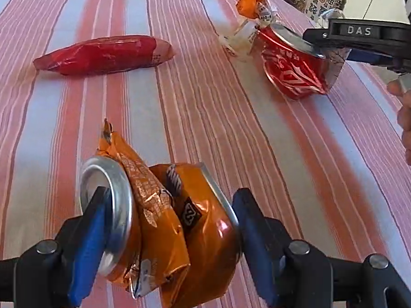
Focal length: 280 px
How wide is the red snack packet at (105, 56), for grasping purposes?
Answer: About 3.4 cm.
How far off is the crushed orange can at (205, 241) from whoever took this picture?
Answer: About 9.1 cm.
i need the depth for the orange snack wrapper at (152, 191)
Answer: About 10.7 cm.
